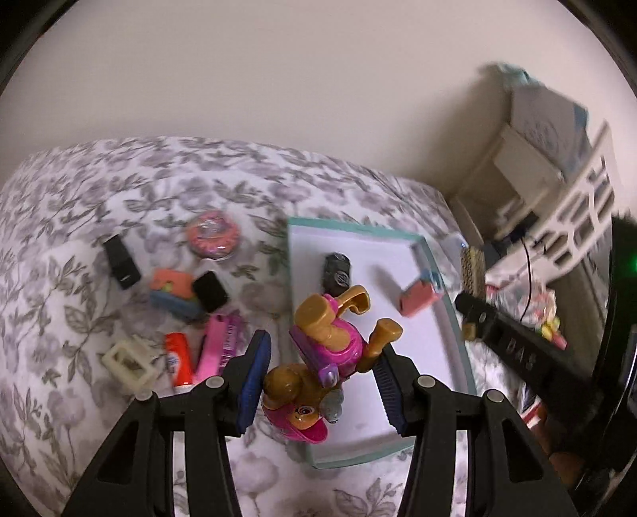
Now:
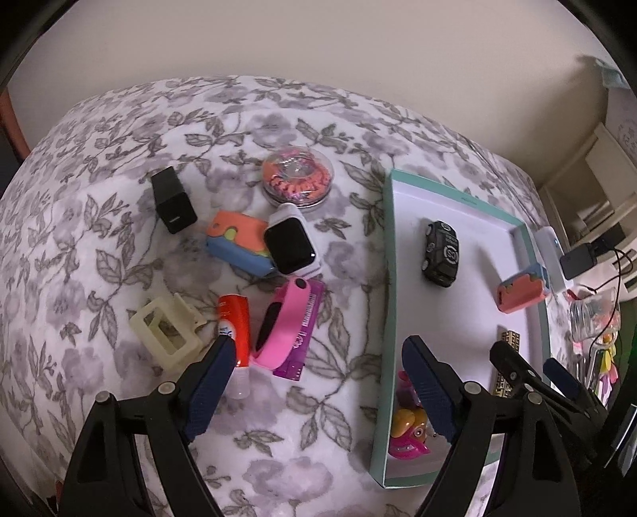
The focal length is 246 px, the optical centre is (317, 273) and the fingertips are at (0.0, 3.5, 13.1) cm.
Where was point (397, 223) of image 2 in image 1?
[298, 260]
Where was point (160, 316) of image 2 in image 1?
[124, 355]
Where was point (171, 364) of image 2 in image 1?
[138, 388]
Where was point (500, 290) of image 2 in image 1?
[400, 299]
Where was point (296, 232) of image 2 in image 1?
[212, 282]
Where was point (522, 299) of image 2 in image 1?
[418, 303]
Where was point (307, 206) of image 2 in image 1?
[223, 258]
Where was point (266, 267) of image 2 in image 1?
[196, 310]
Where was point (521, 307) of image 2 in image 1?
[418, 310]
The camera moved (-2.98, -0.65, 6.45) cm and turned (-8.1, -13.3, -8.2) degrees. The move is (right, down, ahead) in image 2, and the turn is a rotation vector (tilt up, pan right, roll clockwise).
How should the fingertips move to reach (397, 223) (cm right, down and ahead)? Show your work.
Match in image 1: (298, 260)
Lens distortion: too large to triangulate
Depth ~ 24.4 cm
Right of the camera ~ 8.4 cm
Down from the camera ~ -5.3 cm
From the fingertips = (right, down, depth) - fingertips = (8.4, -5.3, 24.4) - (0.0, 3.5, 13.1) = (8.4, -8.8, 11.3) cm
Between the fingers? no
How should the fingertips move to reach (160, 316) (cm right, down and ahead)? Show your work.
Match in image 1: (124, 355)
Lens distortion: too large to triangulate
Depth ~ 17.1 cm
Right of the camera ~ -13.0 cm
Down from the camera ~ 3.5 cm
From the fingertips = (right, down, depth) - fingertips = (-13.0, 3.5, 17.1) - (0.0, 3.5, 13.1) = (-13.0, 0.0, 4.0) cm
Between the fingers? no
